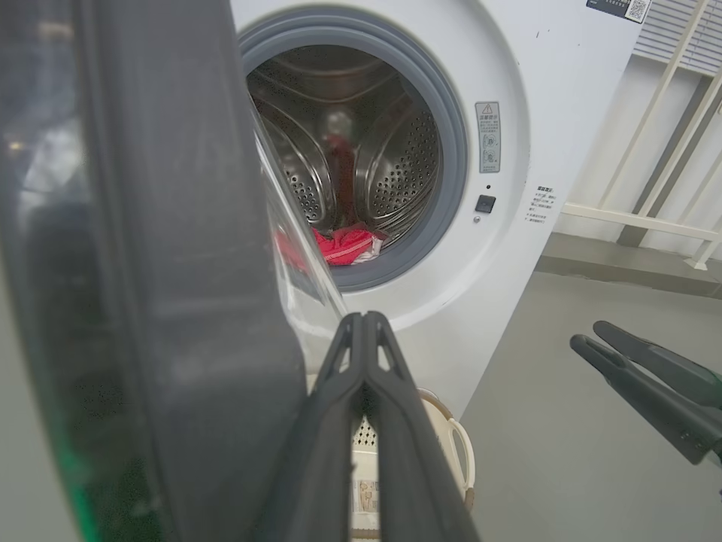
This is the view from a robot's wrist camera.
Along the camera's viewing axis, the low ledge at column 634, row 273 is 55.1 in out.
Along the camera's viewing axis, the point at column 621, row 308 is 48.3 in out.
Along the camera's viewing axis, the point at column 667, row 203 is 55.3 in out.
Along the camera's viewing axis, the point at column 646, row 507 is 24.6 in out.
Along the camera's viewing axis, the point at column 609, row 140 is 51.5 in out.
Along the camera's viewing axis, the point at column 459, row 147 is 16.7 in out.
